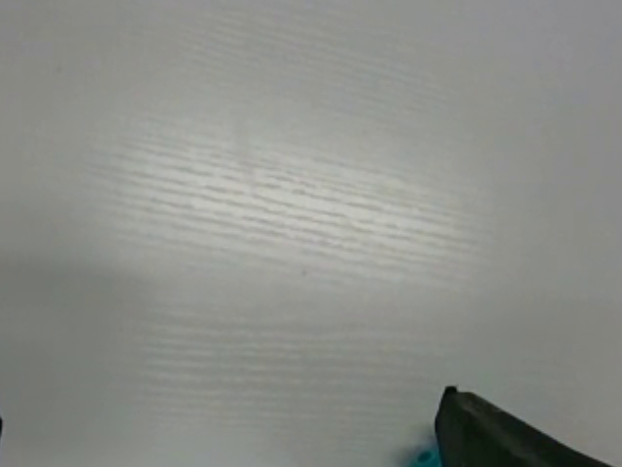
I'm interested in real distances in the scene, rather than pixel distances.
distance from the point at (207, 335) to the point at (357, 353):
6.5 centimetres.
dist the point at (569, 379) to the point at (54, 400):
23.3 centimetres.
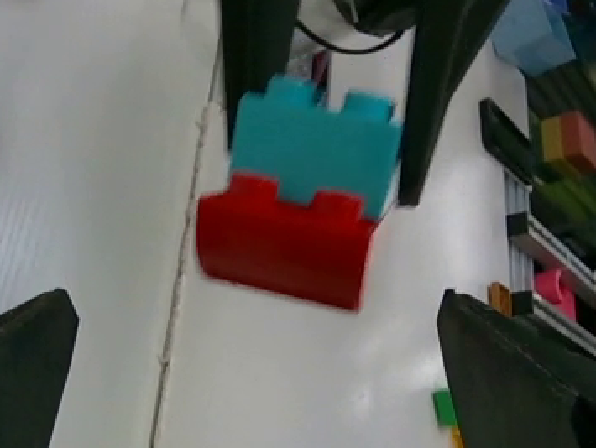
distance from the point at (499, 405) to the point at (492, 289):
67.3 centimetres.
dist the point at (566, 78) to the point at (151, 317):
428.9 centimetres.
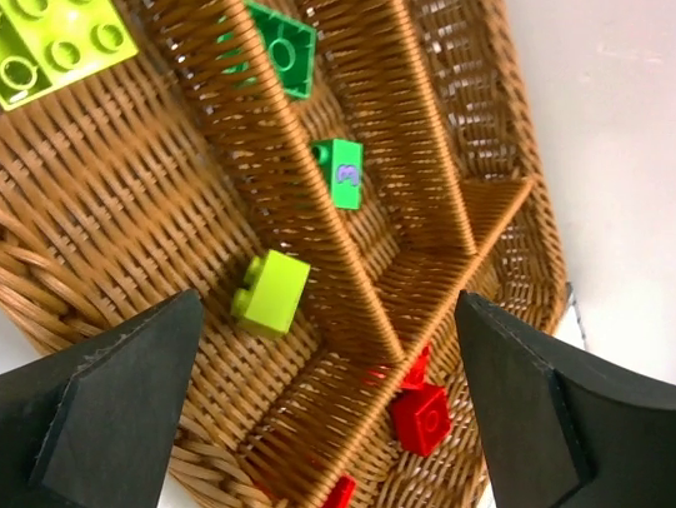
distance from the point at (309, 414) to the point at (84, 359):
15.6 centimetres.
dist the point at (422, 299) to the point at (316, 303):
6.1 centimetres.
